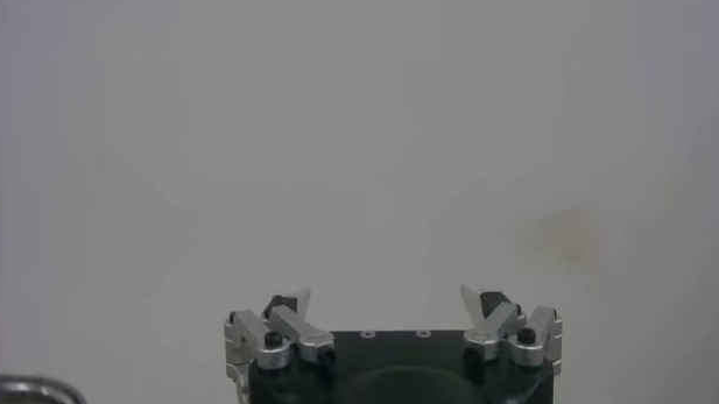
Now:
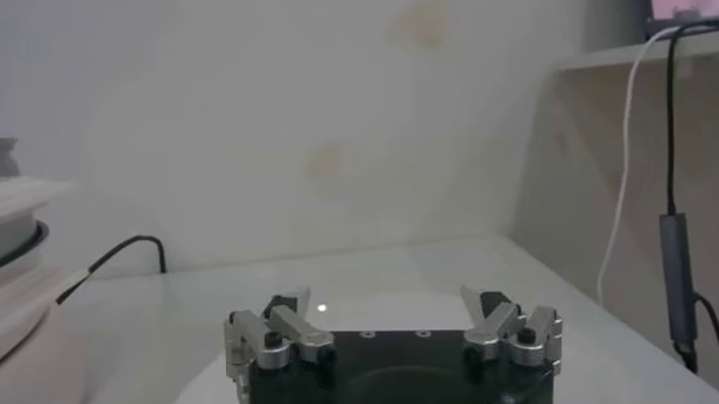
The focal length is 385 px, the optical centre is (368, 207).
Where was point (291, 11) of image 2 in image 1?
[409, 212]
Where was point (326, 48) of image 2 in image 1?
[445, 253]
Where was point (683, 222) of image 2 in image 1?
out of view
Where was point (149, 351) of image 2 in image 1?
out of view
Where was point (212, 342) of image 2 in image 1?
out of view
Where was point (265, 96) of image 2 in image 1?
[369, 298]
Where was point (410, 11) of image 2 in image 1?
[553, 217]
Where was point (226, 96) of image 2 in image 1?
[328, 294]
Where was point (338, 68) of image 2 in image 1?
[457, 276]
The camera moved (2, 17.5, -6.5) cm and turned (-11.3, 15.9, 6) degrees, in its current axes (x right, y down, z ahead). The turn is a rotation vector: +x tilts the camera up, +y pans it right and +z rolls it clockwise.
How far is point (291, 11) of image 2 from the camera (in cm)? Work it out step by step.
Match in image 1: (409, 212)
Lens distortion: small
Without the rotation = (409, 212) rotated by (11.3, -15.9, -6) degrees = (297, 136)
Shift in y = 136 − 11 = 125 px
Pixels from centre = 136 − 207 = -71 px
Depth = (focal length × move down − pixels from centre × move ahead) / shift = (385 × 17.5 − (-71) × (-6.5)) / 125 = (6737.5 − 461.5) / 125 = 6276 / 125 = 50.2 cm
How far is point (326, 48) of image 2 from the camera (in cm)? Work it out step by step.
Match in image 1: (445, 253)
Lens distortion: small
Without the rotation = (445, 253) rotated by (11.3, -15.9, -6) degrees = (337, 174)
Shift in y = 174 − 48 = 126 px
Pixels from centre = 174 − 207 = -33 px
Depth = (focal length × move down − pixels from centre × move ahead) / shift = (385 × 17.5 − (-33) × (-6.5)) / 126 = (6737.5 − 214.5) / 126 = 6523 / 126 = 51.8 cm
